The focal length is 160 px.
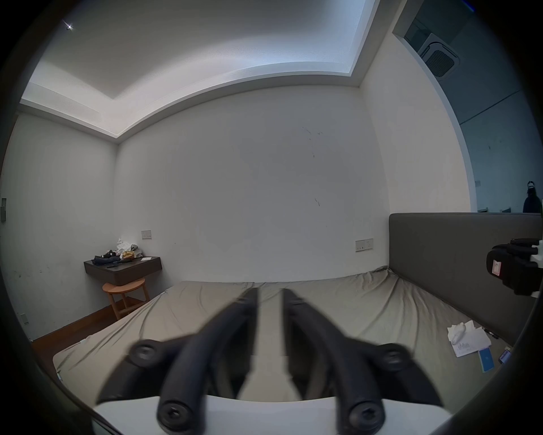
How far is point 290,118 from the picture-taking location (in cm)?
127.5

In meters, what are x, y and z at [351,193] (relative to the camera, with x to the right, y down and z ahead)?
(0.672, -0.206, 1.233)

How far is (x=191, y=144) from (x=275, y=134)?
2.758ft

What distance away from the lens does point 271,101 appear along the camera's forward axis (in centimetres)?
129.1

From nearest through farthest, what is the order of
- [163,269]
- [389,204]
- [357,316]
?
[357,316]
[389,204]
[163,269]

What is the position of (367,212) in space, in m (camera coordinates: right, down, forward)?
(0.820, -0.051, 1.220)

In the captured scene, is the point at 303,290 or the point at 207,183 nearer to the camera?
the point at 303,290

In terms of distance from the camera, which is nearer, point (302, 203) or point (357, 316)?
point (357, 316)

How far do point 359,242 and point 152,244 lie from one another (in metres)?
2.075

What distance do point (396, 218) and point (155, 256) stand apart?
2.357 meters

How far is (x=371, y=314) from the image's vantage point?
0.656 meters

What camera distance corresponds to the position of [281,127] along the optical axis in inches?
50.67

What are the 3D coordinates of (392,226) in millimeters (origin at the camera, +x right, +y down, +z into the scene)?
(1016, 71, 1111)

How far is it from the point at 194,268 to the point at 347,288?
4.408 ft

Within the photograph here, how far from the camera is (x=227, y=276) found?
4.448ft

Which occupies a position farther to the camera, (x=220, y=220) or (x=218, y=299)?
(x=220, y=220)

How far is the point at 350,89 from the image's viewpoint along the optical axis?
119.0 cm

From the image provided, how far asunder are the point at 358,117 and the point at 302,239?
128.1cm

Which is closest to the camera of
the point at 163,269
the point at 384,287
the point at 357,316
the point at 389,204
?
the point at 357,316

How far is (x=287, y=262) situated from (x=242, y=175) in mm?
823

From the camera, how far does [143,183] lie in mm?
1447

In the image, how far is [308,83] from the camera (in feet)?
4.013

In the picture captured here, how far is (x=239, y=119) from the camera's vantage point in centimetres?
132.6
